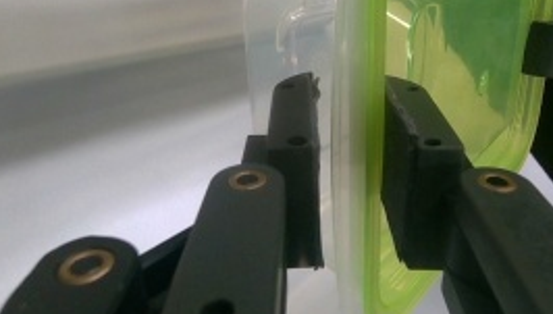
Operator: Estimate depth: the lid near (x=458, y=71).
A) 2.1cm B) 4.3cm C) 18.1cm D) 8.8cm
Robot: C
Operator: If I'm looking through this camera, how far away is the spot at (x=19, y=109)?
A) 3.5cm B) 6.7cm C) 12.9cm D) 24.9cm
Robot: D
Operator: Who's closer to the camera, the spot at (x=221, y=42) or the spot at (x=80, y=44)?
A) the spot at (x=221, y=42) B) the spot at (x=80, y=44)
Robot: B
Operator: Estimate, in the real 3D scene, the distance from the spot at (x=19, y=109) to the lid near (x=458, y=71).
A) 22.2cm B) 11.8cm
Robot: A
Operator: Say the depth of the spot at (x=192, y=213).
A) 27.4cm B) 3.4cm C) 6.8cm D) 13.7cm
Robot: A
Operator: dist the spot at (x=221, y=42) to the spot at (x=470, y=246)?
A) 29.7cm B) 52.4cm
Robot: A
